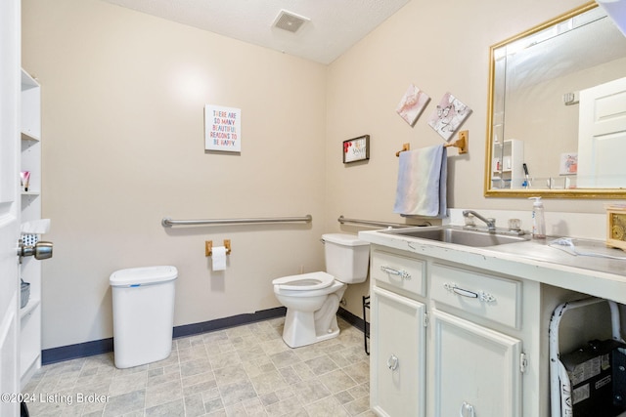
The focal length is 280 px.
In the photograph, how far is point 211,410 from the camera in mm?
1358

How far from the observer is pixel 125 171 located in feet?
6.21

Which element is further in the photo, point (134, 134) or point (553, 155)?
point (134, 134)

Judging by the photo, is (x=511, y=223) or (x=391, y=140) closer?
(x=511, y=223)

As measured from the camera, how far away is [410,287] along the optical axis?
1119mm

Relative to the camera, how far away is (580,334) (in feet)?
2.84

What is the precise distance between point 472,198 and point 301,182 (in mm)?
1430

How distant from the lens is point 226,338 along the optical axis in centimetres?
207

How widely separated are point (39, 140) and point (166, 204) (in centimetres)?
77

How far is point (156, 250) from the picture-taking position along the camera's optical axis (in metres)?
1.99

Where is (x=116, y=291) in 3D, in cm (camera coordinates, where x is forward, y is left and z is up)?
(167, 117, -50)

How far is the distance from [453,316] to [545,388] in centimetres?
28

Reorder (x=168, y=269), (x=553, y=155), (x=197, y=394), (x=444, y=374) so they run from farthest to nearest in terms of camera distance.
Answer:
1. (x=168, y=269)
2. (x=197, y=394)
3. (x=553, y=155)
4. (x=444, y=374)

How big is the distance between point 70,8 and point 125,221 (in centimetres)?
136

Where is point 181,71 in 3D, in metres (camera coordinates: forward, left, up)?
(2.03, 0.96, 1.00)

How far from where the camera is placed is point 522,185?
1.29 m

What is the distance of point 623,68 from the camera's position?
1.03 meters

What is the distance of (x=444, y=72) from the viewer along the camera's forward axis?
159cm

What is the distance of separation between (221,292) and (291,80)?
6.19 ft

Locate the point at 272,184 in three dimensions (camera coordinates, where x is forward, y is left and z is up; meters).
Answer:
(2.40, 0.35, 0.21)

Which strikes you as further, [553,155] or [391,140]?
[391,140]

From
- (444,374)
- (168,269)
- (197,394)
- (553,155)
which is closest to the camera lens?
(444,374)

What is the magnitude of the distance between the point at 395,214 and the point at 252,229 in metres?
1.15
